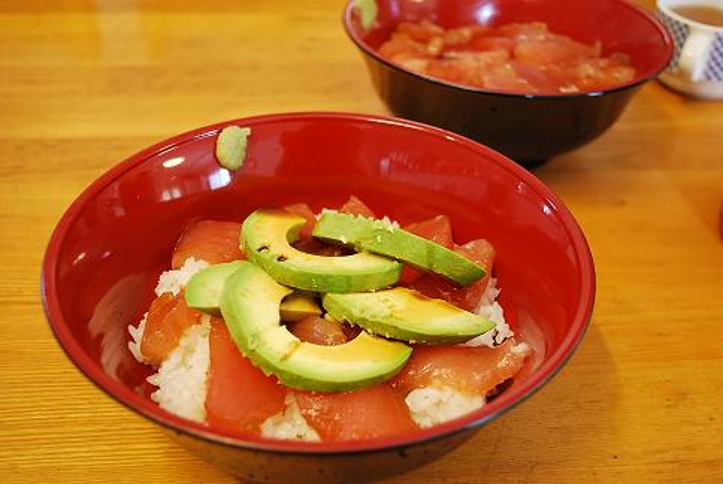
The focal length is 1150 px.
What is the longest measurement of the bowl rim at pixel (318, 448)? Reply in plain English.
Along its longest axis, the bowl rim at pixel (318, 448) measures 15.2 centimetres.
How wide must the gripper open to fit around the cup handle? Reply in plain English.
The estimated width of the cup handle is 1.2 centimetres.
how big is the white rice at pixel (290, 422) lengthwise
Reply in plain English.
Measured along its longest side, the white rice at pixel (290, 422) is about 12.4 centimetres.
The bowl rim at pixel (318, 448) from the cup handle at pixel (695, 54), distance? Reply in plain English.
Between the bowl rim at pixel (318, 448) and the cup handle at pixel (695, 54), the distance is 34.2 centimetres.
